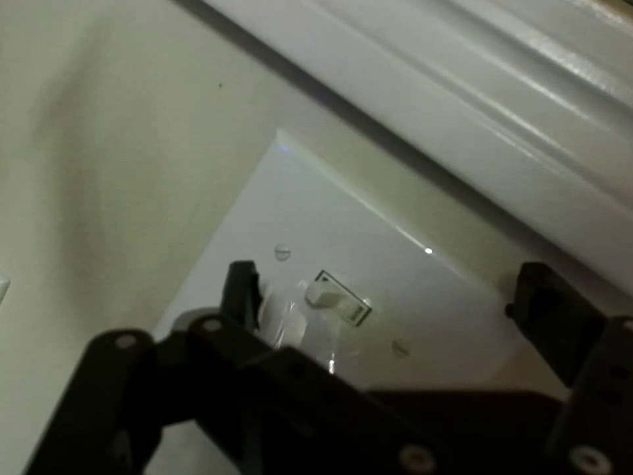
What's the z-distance of the point at (78, 327) from the camera?
[A] 5.0 inches
[B] 9.5 inches

B

The point at (202, 306) and the point at (188, 197): distance?
[A] 1.2 inches
[B] 3.0 inches
[C] 1.9 inches
[D] 4.8 inches

C

how much behind the point at (614, 109) is the point at (188, 197)
[A] 6.6 inches
[B] 2.4 inches
[C] 1.4 inches
[D] 4.0 inches

B

What's the depth of the point at (202, 306) in this frame?
[A] 3.9 inches
[B] 1.8 inches
[C] 8.4 inches

C

What distance is there between the point at (152, 291) and the point at (78, 327)?
[A] 0.6 inches
[B] 2.0 inches
[C] 1.1 inches

B

What distance is the point at (262, 66) from the camera at?
[A] 2.1 inches
[B] 3.2 inches
[C] 7.8 inches
[D] 5.0 inches

C

Quick one: depth of the point at (152, 291)?
[A] 16.3 inches
[B] 8.8 inches

B

Find the distance between the point at (262, 66) and the point at (614, 109).
[A] 4.9 inches
[B] 9.2 inches

A

